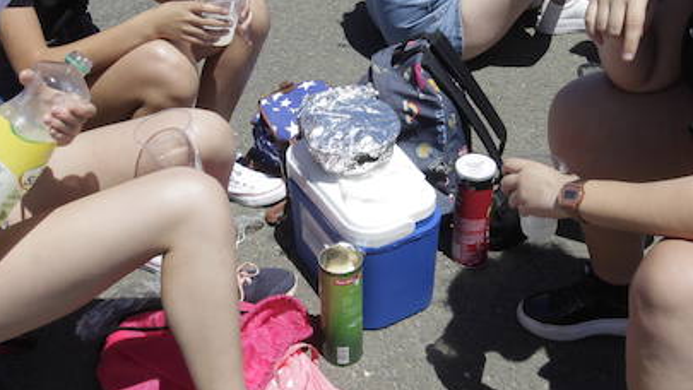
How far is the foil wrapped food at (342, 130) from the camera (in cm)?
256.2
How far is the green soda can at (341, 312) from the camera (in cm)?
231.8
